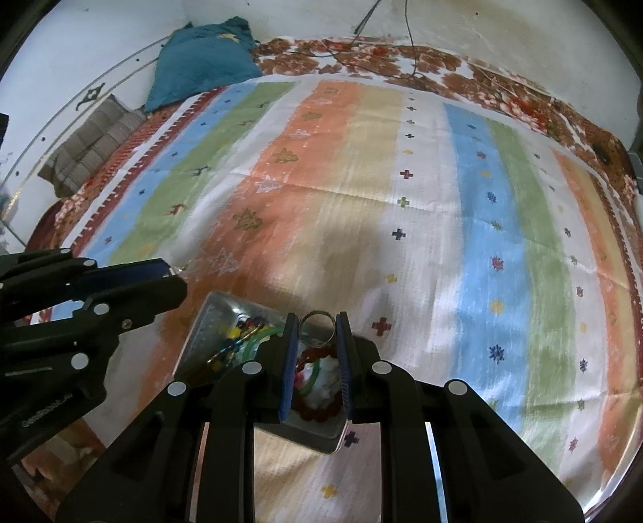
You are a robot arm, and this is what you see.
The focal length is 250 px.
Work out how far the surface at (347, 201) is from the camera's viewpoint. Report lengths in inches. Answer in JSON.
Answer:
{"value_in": 12.5}
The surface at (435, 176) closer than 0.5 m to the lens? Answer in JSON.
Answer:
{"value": true}
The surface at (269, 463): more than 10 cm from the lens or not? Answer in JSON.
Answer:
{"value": true}
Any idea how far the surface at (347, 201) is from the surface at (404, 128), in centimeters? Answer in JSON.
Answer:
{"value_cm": 22.4}
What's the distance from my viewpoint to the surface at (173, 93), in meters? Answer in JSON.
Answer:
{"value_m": 0.530}
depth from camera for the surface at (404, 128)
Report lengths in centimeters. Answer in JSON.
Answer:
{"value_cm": 39.7}
